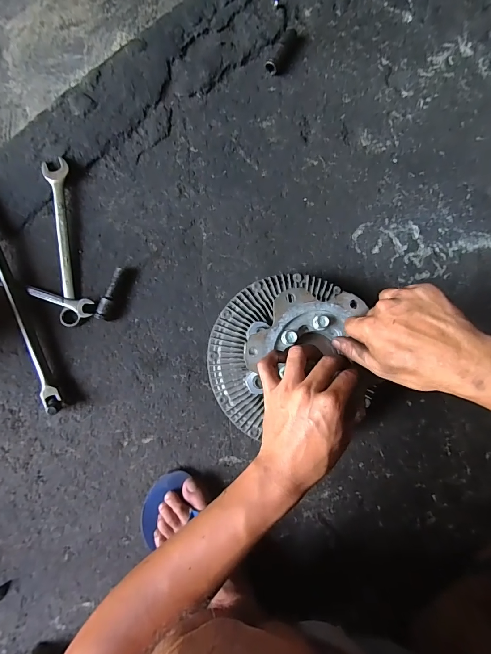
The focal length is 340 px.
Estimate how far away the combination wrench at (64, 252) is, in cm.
50.6
